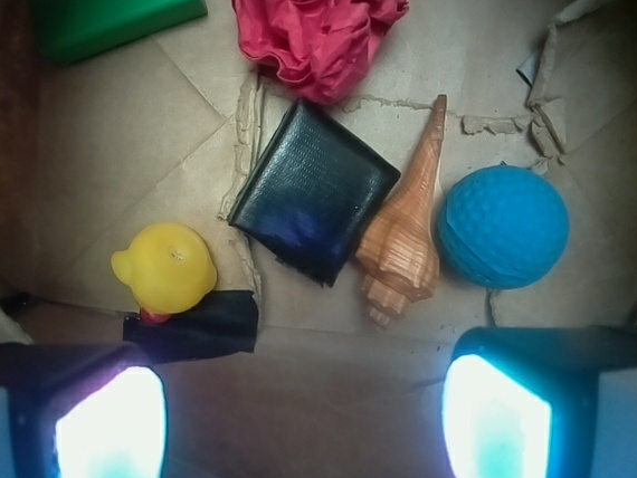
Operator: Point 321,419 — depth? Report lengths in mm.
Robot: Relative to the camera, point 321,419 sits at a depth of 152mm.
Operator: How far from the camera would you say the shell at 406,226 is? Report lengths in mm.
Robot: The shell at 406,226 appears at a camera distance of 119mm.
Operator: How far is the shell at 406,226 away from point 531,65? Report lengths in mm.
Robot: The estimated distance from point 531,65 to the shell at 406,226 is 79mm.
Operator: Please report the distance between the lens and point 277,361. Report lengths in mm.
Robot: The z-distance from the camera to point 277,361 is 148mm.
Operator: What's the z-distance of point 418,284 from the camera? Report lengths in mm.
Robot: The depth of point 418,284 is 116mm.
